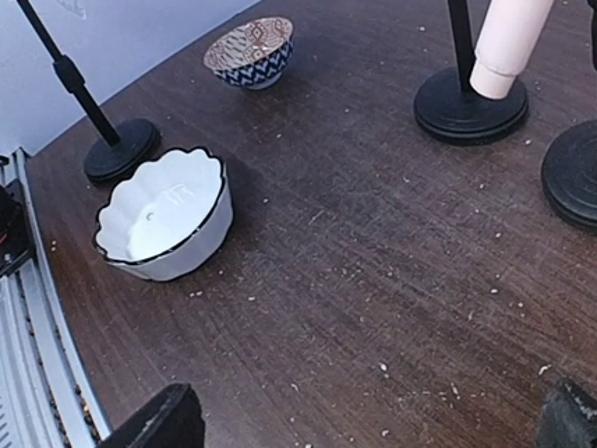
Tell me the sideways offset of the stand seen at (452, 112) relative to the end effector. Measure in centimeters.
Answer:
8.1 centimetres right.
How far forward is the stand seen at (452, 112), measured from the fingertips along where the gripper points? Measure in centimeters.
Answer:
34.5 centimetres.
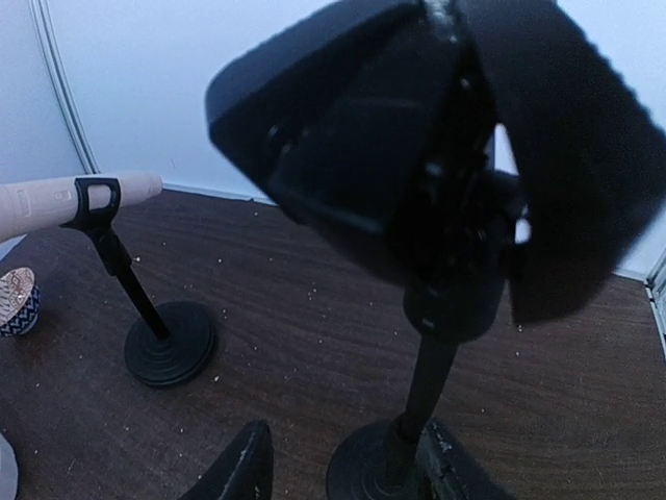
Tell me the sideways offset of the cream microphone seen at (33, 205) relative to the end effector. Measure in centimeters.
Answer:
19.3 centimetres left.
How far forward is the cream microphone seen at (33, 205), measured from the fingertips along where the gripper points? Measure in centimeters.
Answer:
9.7 centimetres.
